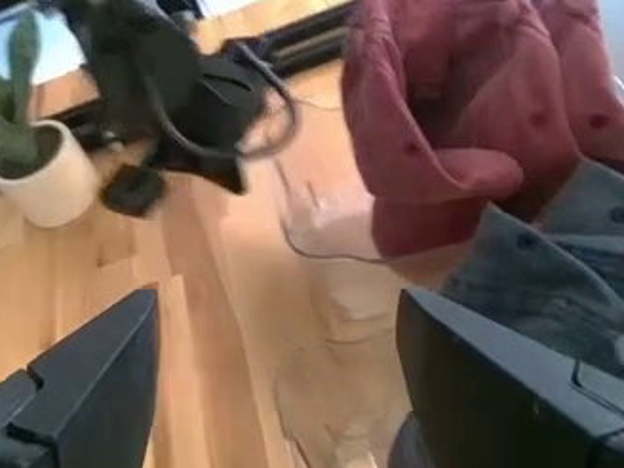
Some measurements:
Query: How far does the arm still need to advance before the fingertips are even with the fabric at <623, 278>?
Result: 15.0 centimetres.
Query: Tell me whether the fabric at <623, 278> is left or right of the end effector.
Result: Right.
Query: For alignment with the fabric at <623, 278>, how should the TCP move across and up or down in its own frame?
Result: Right 16.5 centimetres / down 7.1 centimetres.
